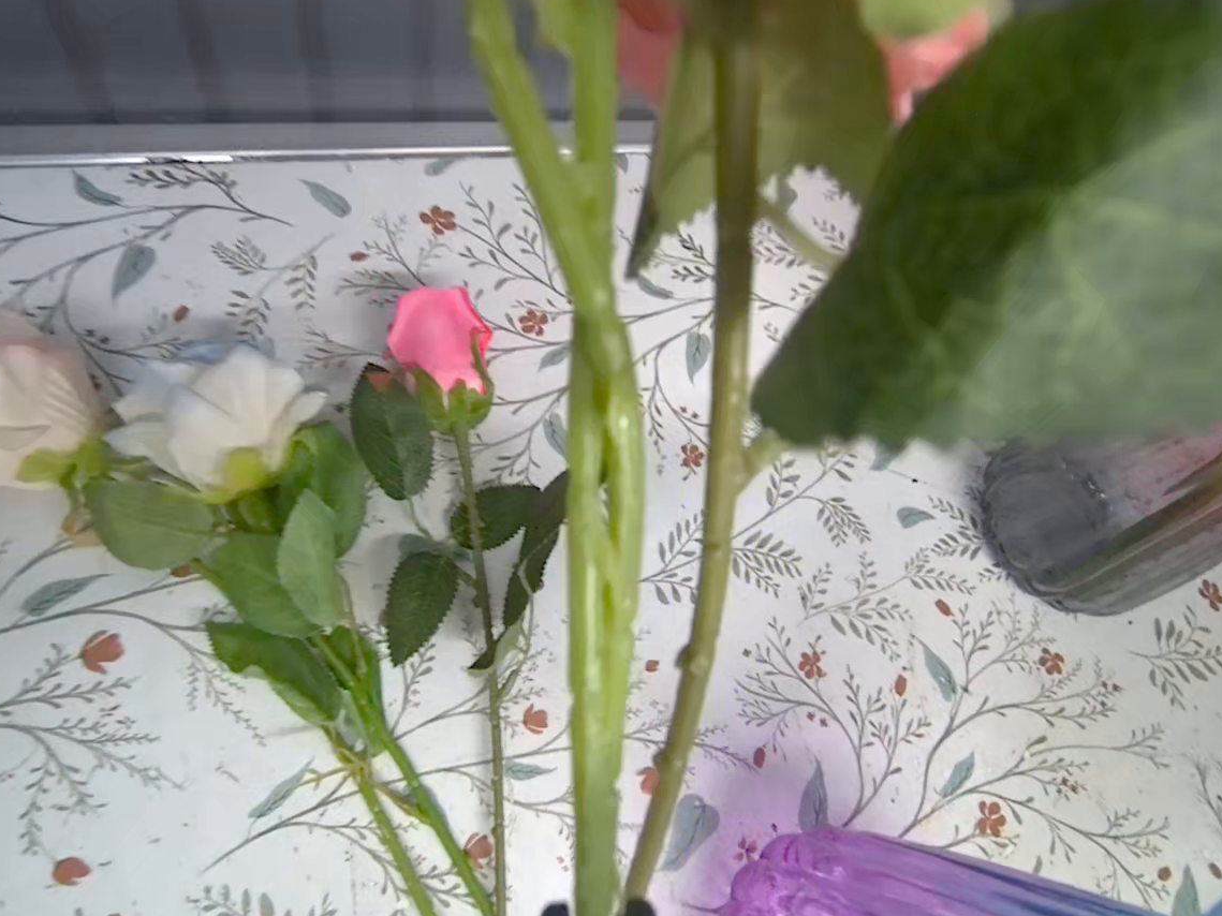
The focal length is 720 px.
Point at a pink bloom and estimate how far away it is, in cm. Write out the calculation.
Pixel: (437, 327)
Edge pixels: (387, 338), (490, 341)
Size in pixels = √((490 − 387)² + (341 − 338)²) = 103 px
Physical size ≈ 4.5 cm
Distance = focal length × physical size / size in pixels = 720 × 4.5 / 103 = 31.5 cm
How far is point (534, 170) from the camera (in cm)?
6.7
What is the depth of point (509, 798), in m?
0.299
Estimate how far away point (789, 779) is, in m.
0.327
